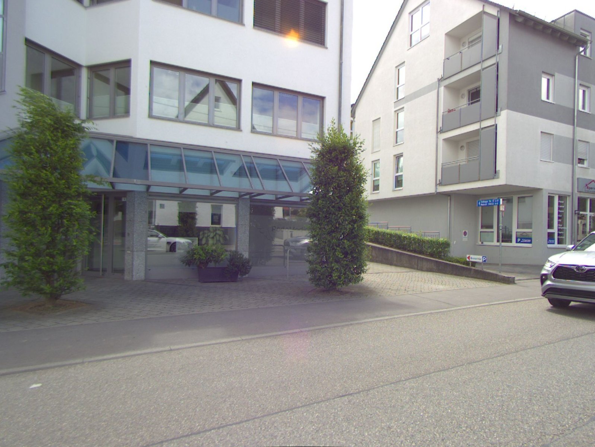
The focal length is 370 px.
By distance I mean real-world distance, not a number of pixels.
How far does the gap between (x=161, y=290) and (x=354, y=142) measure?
5.71 metres

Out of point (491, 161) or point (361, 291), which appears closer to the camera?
point (361, 291)

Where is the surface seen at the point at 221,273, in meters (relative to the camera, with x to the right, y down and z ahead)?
(-2.11, 1.36, 10.31)

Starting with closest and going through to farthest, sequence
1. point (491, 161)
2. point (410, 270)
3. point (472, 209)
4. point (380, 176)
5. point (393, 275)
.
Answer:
point (393, 275) → point (410, 270) → point (491, 161) → point (472, 209) → point (380, 176)

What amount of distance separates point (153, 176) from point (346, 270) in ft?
19.4

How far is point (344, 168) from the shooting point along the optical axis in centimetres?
921

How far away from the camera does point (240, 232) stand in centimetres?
1156

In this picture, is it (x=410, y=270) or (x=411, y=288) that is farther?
(x=410, y=270)

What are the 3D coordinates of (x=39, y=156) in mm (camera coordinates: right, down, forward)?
(-4646, -1164, 6730)

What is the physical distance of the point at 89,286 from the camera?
8.77 metres

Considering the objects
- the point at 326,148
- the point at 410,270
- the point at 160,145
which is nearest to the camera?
the point at 326,148

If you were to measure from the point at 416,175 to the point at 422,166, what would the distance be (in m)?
0.63

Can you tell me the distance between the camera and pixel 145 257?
1054 cm

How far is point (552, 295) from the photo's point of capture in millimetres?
8090

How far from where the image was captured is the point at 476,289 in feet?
31.9

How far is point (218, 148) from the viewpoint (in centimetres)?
1123

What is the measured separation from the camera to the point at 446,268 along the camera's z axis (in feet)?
45.5

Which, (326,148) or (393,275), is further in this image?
(393,275)

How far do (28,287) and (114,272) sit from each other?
12.9ft

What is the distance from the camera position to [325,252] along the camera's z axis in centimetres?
898

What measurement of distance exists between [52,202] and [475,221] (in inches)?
827

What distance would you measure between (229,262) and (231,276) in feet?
1.32

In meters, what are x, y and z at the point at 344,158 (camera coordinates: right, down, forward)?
(1.20, -1.57, 9.22)
